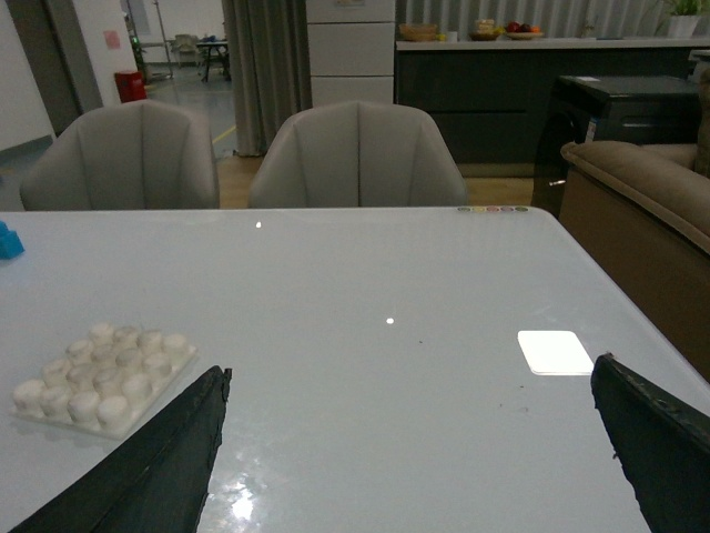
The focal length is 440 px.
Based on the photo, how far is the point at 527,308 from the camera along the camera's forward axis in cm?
58.3

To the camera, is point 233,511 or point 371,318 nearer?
point 233,511

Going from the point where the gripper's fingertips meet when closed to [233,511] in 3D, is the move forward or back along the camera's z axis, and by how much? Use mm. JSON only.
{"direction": "forward", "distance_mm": 244}

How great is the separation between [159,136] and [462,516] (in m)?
1.004

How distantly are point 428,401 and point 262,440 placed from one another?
16.5 centimetres

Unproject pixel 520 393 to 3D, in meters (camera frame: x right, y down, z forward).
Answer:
(0.169, 0.125, 0.450)

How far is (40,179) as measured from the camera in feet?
3.342

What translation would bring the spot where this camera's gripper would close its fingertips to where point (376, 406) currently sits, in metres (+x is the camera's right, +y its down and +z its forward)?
(0.013, 0.112, 0.338)

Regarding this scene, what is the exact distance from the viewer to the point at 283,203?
959 mm

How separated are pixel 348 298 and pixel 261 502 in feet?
1.006

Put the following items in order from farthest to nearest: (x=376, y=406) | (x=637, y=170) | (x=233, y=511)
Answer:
1. (x=637, y=170)
2. (x=376, y=406)
3. (x=233, y=511)

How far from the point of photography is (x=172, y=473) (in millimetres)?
76

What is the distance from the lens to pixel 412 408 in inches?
17.17

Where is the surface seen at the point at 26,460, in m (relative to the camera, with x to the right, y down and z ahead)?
(-0.292, 0.167, 0.387)

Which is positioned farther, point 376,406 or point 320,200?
point 320,200

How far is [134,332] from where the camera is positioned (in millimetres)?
507

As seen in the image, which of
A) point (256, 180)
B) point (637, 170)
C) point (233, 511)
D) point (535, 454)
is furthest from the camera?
point (637, 170)

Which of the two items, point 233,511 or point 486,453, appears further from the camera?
point 486,453

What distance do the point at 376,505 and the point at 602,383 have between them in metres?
0.303

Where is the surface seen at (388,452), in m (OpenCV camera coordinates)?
(0.029, 0.161, 0.392)

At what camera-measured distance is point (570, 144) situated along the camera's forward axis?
63.31 inches

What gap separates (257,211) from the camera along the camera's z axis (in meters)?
0.888

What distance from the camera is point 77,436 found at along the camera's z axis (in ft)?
1.335

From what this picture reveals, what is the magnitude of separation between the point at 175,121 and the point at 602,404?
1.103 m

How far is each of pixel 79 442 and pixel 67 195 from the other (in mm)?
836

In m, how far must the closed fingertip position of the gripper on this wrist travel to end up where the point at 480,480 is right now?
0.322

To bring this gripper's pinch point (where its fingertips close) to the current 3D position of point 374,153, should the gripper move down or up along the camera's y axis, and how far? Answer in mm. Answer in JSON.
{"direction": "up", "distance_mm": 285}
